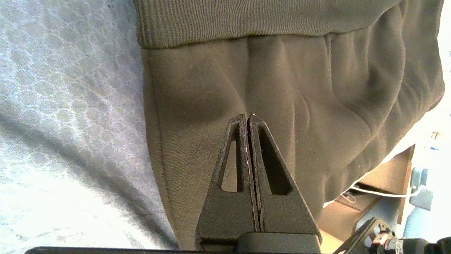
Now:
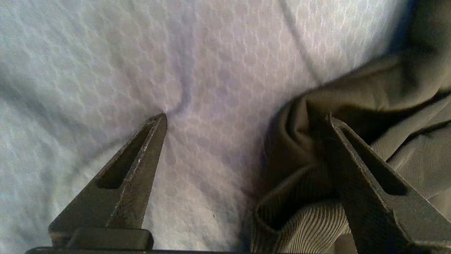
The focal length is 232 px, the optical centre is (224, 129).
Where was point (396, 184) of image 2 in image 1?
on the gripper
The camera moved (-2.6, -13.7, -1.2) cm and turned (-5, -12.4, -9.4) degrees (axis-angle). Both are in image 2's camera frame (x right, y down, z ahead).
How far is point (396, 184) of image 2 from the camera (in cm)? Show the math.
In image 1: it moves with the camera, so can't triangulate
Depth ~ 6.5 cm
